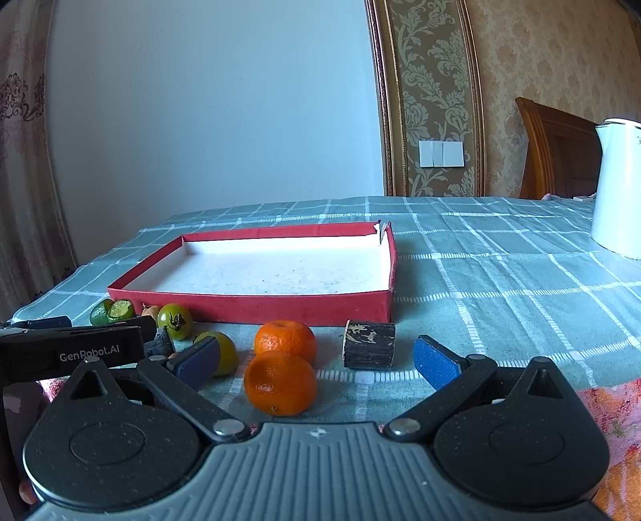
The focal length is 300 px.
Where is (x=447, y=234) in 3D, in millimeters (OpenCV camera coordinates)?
(207, -52, 442)

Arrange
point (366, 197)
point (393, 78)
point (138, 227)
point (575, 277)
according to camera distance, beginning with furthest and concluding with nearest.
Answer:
point (138, 227)
point (393, 78)
point (366, 197)
point (575, 277)

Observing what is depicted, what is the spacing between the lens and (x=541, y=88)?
869 mm

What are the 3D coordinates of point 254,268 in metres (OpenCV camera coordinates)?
(-0.079, 0.002, 0.380)

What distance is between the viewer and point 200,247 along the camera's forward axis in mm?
452

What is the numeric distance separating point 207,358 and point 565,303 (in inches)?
12.91

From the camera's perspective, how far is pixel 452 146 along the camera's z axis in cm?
88.5

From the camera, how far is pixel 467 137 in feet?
2.892

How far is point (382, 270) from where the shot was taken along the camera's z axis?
339mm

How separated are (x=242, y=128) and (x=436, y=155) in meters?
0.640

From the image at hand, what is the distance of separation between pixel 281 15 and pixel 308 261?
2.908 ft

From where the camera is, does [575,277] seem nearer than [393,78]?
Yes

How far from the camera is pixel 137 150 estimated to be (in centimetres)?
84.7

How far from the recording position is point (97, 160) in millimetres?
827

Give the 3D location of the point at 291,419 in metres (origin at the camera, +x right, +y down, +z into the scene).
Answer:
(-0.016, 0.093, 0.167)

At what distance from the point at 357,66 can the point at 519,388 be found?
1008mm

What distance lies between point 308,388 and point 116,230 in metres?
1.093

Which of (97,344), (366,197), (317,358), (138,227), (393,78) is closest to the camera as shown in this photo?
(97,344)

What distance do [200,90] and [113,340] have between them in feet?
3.146

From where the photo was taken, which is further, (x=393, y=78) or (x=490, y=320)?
(x=393, y=78)

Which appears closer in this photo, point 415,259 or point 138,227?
point 415,259

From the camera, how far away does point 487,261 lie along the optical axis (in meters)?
0.337

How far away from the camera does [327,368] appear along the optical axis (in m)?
0.210
